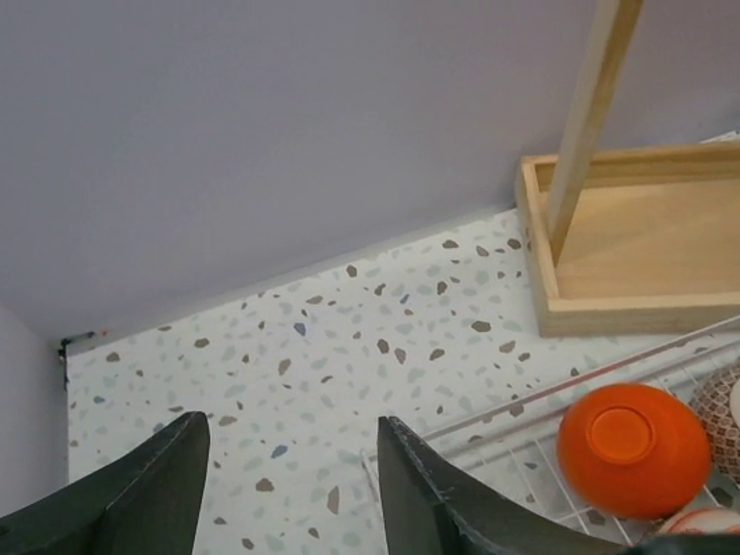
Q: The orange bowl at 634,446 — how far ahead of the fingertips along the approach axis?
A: The fingertips would draw even with the orange bowl at 634,446 after a forward move of 4.9 inches.
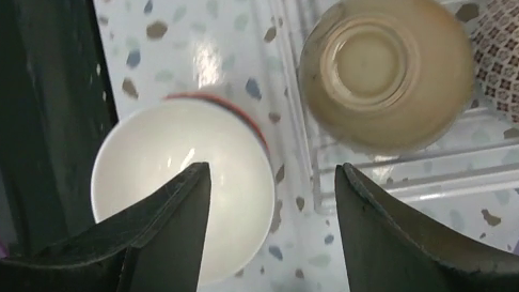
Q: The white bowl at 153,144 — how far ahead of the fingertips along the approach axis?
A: The fingertips would draw even with the white bowl at 153,144 after a forward move of 3.4 inches.
